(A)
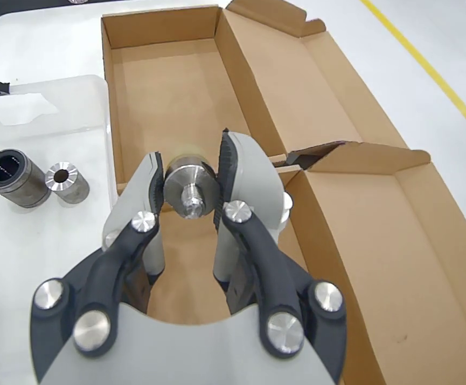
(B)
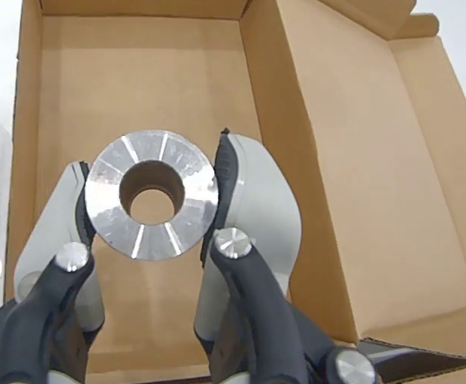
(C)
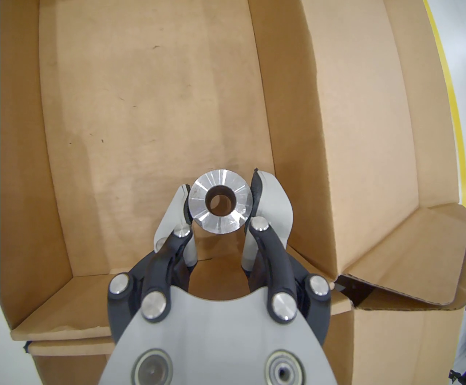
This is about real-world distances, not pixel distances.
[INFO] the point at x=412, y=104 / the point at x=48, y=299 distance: 427 mm
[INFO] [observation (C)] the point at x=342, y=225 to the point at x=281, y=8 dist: 157 mm
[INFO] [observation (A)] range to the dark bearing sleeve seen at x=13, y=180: 256 mm
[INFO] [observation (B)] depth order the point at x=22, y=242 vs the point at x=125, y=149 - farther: the point at x=22, y=242
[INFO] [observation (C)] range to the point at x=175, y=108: 156 mm
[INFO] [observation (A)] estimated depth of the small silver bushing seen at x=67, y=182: 285 mm
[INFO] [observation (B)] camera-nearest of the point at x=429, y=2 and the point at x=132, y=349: the point at x=132, y=349
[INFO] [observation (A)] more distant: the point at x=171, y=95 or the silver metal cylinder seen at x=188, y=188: the point at x=171, y=95
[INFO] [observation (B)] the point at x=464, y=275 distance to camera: 382 mm
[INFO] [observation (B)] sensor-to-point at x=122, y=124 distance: 305 mm
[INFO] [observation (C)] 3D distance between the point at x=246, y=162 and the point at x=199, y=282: 110 mm
